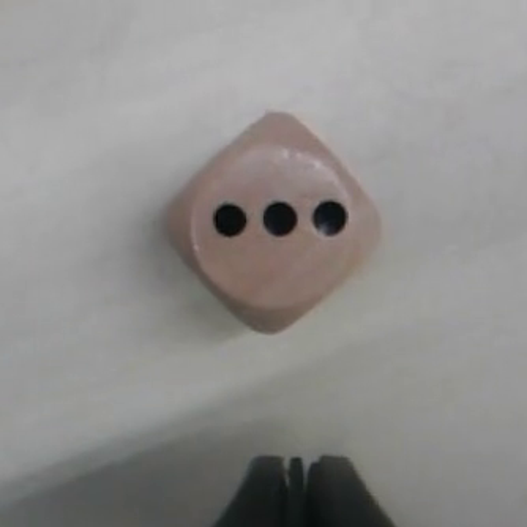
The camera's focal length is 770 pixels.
[request] Give me the width of the die, please.
A: 4.8 centimetres B: 7.7 centimetres C: 3.0 centimetres D: 1.9 centimetres
[reply] C
